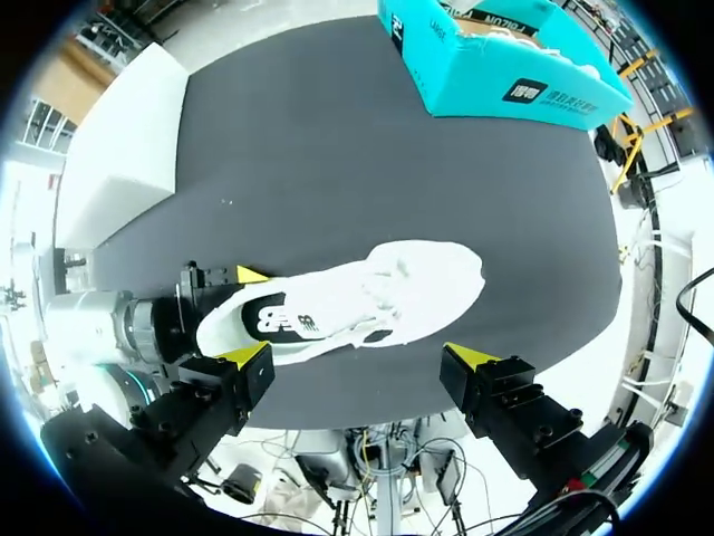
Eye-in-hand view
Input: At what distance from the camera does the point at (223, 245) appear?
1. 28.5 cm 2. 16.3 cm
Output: 1
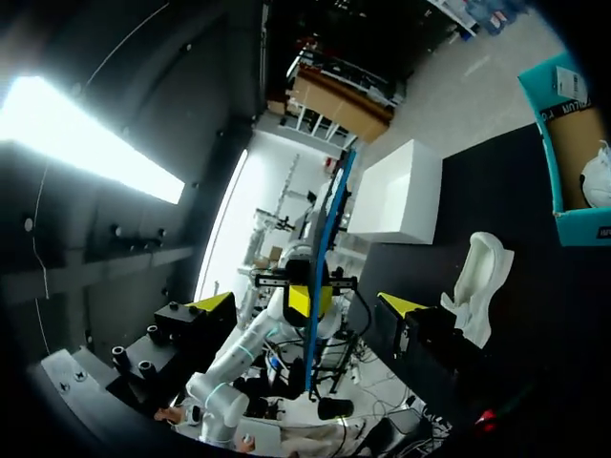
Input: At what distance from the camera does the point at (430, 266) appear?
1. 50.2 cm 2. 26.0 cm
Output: 1
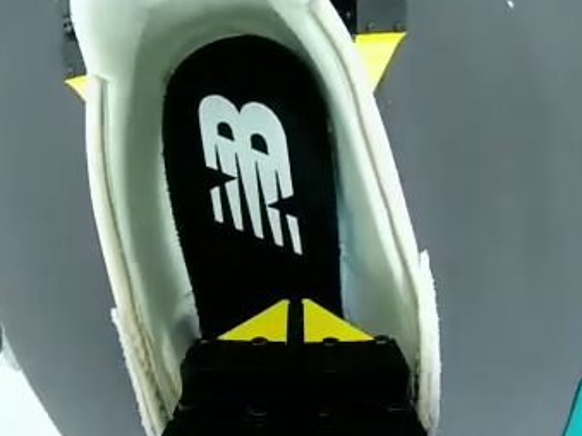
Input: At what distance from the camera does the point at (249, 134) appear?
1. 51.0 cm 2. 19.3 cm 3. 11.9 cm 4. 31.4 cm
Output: 3
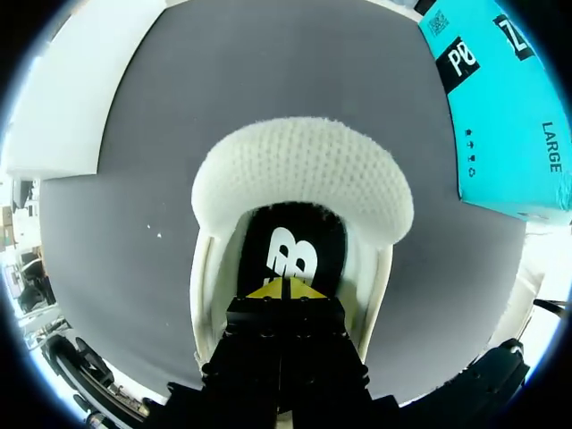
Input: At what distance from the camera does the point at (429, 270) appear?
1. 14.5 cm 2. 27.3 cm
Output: 1
